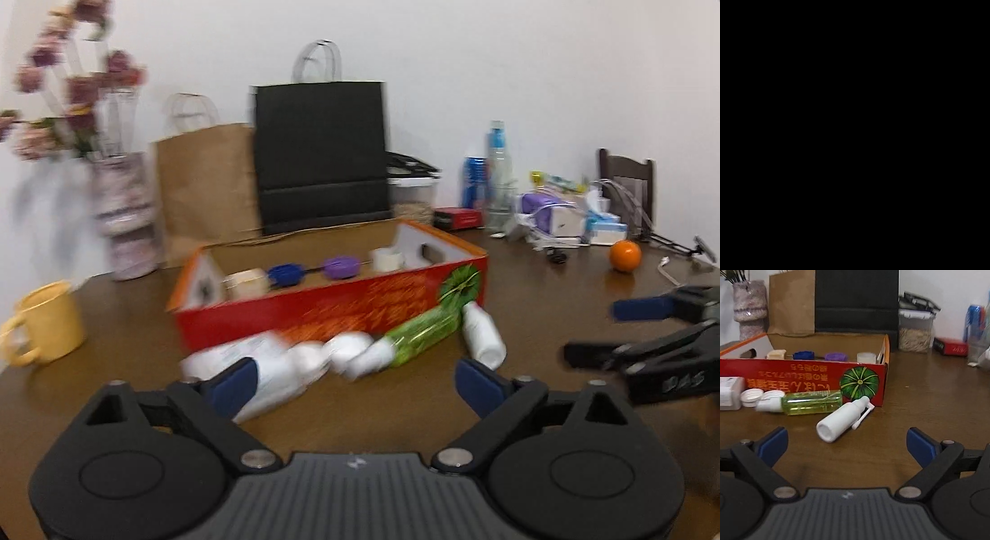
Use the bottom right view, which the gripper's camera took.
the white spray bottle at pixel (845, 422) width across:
29 mm
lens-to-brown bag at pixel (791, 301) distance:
679 mm
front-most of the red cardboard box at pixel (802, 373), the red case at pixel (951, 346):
The red cardboard box
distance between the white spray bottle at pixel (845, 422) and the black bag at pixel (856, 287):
451 mm
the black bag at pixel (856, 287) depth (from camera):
578 mm
